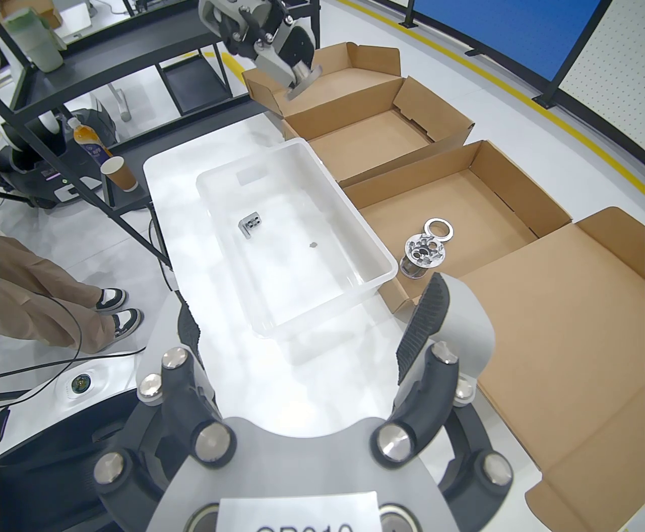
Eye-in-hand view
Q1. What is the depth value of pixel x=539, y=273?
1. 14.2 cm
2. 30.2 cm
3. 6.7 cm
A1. 2

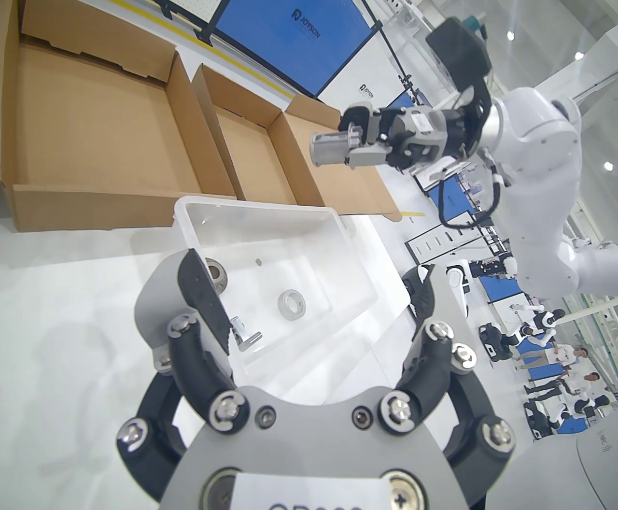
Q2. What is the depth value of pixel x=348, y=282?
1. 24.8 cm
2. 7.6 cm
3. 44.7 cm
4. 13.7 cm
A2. 3

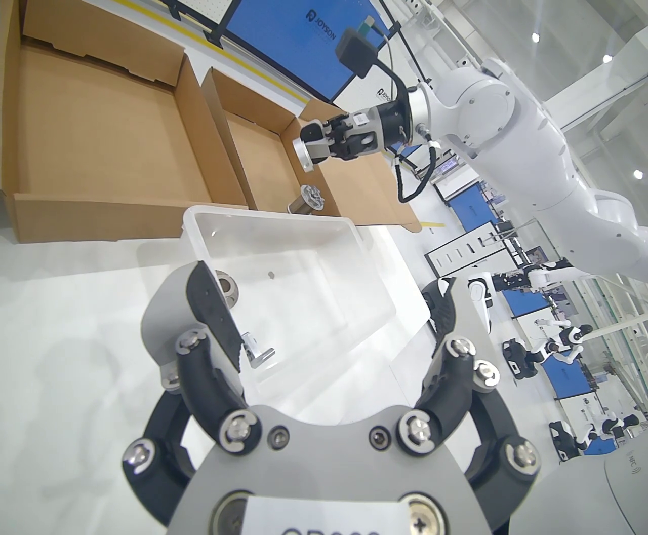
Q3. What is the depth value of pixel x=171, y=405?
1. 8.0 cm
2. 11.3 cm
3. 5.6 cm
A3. 1

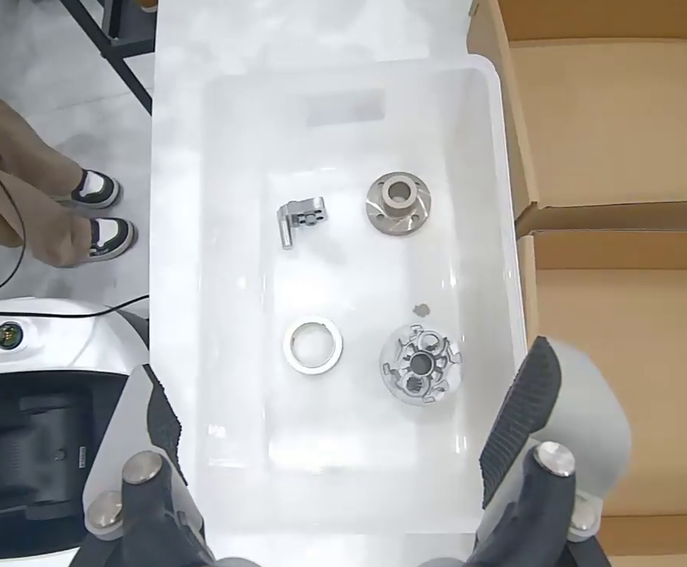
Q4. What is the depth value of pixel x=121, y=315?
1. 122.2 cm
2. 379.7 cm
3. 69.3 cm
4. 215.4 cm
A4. 3

